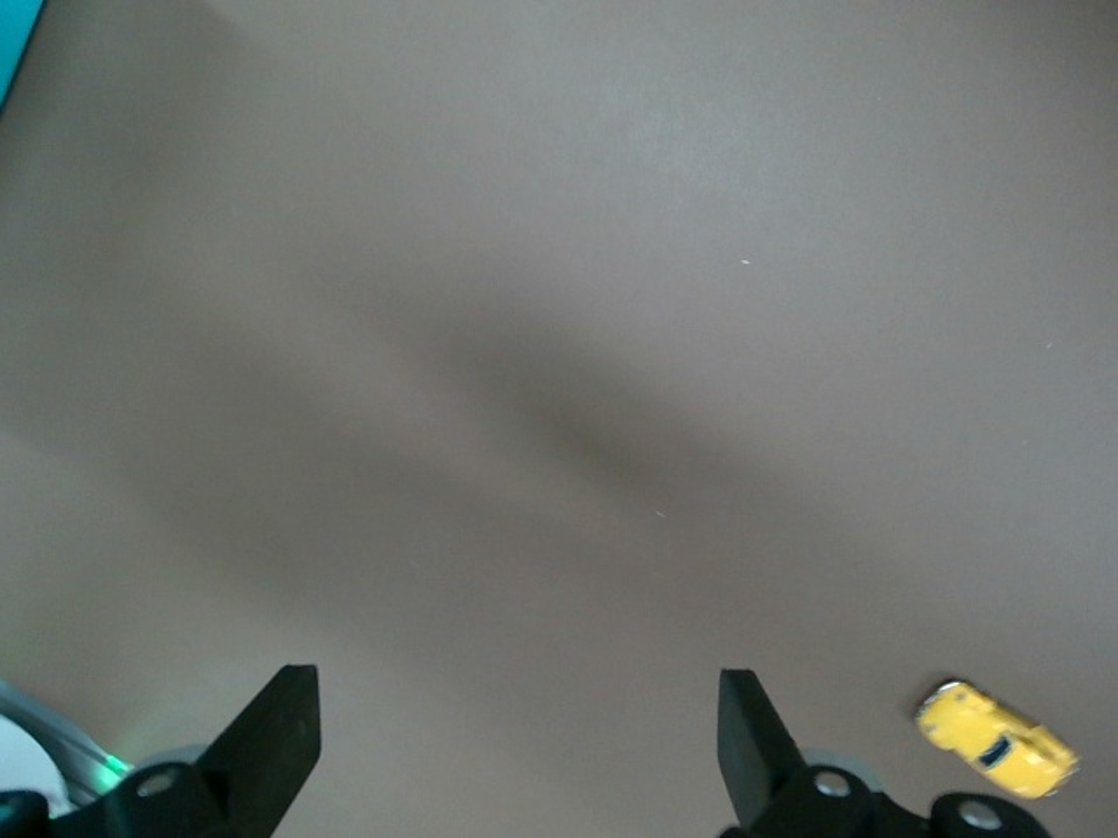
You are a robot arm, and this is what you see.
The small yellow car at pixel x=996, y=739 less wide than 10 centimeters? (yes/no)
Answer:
yes
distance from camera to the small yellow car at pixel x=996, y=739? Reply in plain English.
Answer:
Roughly 44.9 centimeters.
